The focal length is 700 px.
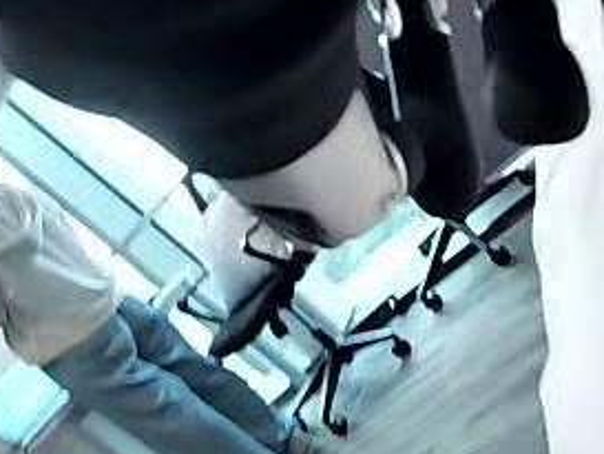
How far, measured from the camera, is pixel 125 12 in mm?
67

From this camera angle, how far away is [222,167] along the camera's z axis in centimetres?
10.7

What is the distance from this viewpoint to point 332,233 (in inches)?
5.17

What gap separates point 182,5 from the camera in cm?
6.7

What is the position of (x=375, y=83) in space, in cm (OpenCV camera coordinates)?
(1.5, -3.0, 14.3)

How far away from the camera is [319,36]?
0.249 feet

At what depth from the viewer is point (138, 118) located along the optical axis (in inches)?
3.53

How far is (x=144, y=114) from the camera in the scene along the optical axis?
0.282ft

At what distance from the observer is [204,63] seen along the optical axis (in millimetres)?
75

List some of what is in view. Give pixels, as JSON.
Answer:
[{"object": "person", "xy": [29, 280]}]
